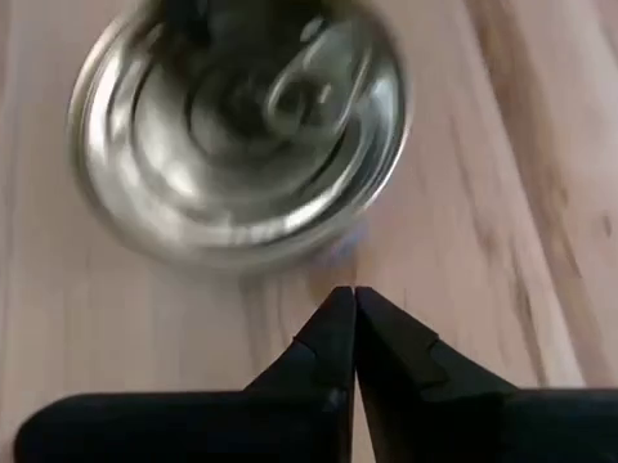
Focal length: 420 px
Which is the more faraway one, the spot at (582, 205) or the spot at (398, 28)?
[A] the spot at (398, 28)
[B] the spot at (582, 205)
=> [A]
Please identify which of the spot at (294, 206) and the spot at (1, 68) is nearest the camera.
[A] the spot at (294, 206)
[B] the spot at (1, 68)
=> [A]
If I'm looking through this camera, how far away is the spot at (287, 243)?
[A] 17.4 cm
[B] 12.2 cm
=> [B]
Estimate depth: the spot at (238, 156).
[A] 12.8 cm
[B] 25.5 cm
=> [A]
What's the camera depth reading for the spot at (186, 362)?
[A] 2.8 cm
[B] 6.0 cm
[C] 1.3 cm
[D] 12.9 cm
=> [D]
